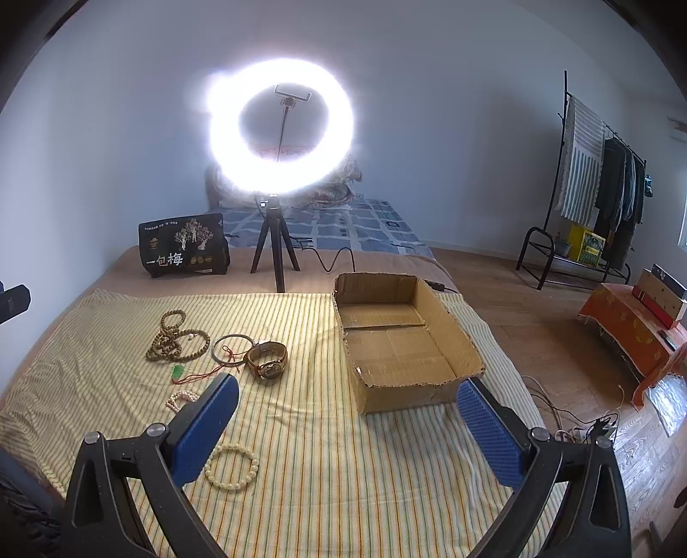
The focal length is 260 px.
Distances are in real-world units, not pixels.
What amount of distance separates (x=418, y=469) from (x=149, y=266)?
0.690 m

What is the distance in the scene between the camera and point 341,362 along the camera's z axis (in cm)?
38.2

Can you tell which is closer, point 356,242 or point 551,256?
point 356,242

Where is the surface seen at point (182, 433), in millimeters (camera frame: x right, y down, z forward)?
(-50, 41, 62)

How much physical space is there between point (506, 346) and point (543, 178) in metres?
1.658

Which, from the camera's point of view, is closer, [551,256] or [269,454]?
[269,454]

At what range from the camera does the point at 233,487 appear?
202 millimetres

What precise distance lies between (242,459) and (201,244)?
491 mm

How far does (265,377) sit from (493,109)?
2.155m

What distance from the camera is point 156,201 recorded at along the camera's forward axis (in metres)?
0.764

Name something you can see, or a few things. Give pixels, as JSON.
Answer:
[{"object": "clothes rack", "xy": [601, 180]}]

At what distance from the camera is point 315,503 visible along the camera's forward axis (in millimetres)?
204

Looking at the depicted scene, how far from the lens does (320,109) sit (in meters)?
0.407

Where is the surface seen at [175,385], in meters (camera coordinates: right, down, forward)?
(-0.238, 0.122, 0.300)

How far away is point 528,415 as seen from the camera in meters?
0.299

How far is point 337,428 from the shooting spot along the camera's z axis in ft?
0.943

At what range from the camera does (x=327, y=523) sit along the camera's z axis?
184 mm

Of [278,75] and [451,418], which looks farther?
[278,75]
